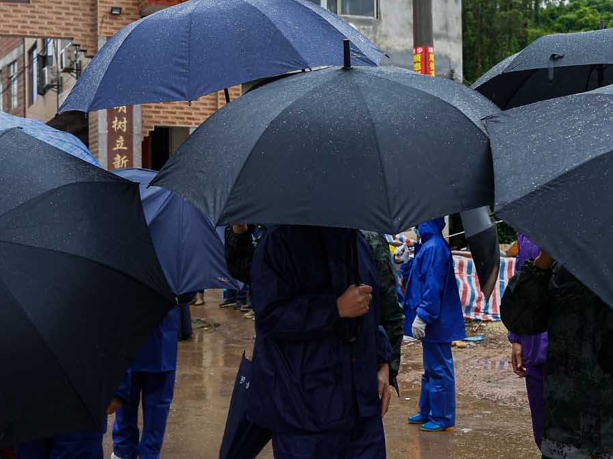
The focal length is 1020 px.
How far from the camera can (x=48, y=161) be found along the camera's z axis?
3.93 meters

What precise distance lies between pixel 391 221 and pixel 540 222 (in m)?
0.45

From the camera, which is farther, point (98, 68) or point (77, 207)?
point (98, 68)

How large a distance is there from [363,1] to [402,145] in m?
20.2

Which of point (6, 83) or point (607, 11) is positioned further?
point (607, 11)

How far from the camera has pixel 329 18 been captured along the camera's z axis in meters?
4.73

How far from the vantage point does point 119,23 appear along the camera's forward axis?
1515 cm

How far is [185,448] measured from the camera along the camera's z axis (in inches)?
297

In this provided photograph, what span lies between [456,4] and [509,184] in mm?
21870

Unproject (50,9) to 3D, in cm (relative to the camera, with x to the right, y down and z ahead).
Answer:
(-370, -319, 1486)

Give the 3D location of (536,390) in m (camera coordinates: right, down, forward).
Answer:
(1.20, 0.84, 5.30)

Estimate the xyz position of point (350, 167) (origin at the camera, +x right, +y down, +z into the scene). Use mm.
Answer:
(145, -203, 3367)

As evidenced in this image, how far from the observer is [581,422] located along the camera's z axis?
3.72 m

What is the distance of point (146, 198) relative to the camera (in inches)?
236

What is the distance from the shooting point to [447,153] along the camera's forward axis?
11.3 ft

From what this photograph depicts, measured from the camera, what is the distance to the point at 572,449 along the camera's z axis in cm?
373

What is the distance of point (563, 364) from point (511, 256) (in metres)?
8.04

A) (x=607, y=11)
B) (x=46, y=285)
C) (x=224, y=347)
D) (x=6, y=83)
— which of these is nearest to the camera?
(x=46, y=285)

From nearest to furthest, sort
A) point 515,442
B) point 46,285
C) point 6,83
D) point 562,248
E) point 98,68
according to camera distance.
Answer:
point 562,248, point 46,285, point 98,68, point 515,442, point 6,83

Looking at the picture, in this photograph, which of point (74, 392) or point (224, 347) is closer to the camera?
point (74, 392)

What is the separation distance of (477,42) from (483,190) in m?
34.0

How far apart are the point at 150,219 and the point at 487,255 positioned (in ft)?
6.50

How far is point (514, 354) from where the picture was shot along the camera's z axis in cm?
529
